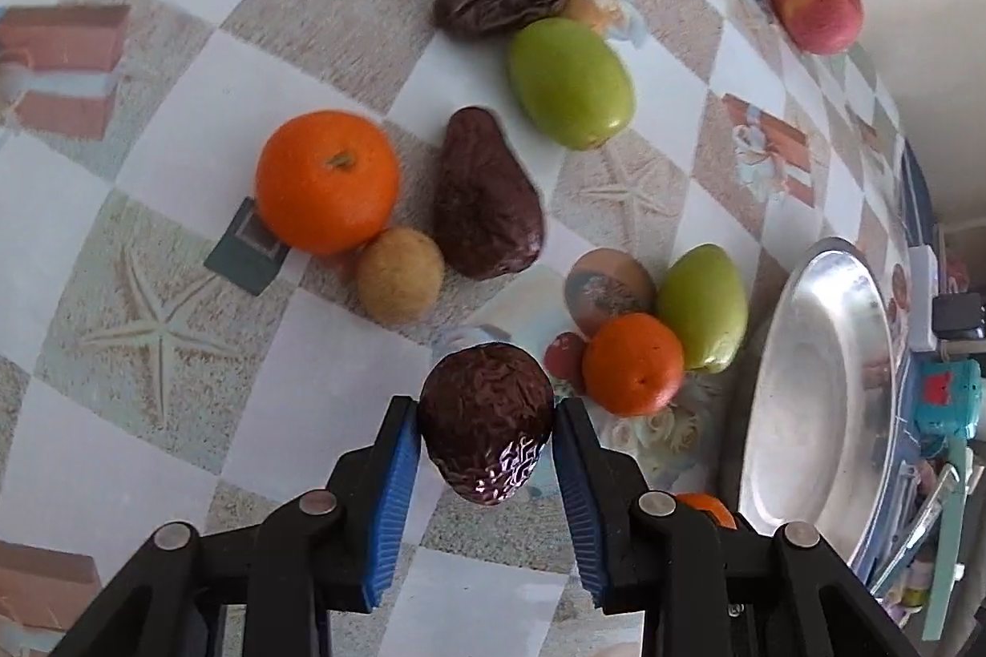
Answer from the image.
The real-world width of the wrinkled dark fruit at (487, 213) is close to 3.0 cm.
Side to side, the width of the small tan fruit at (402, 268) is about 2.4 cm.
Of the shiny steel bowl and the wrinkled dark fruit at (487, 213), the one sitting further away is the shiny steel bowl.
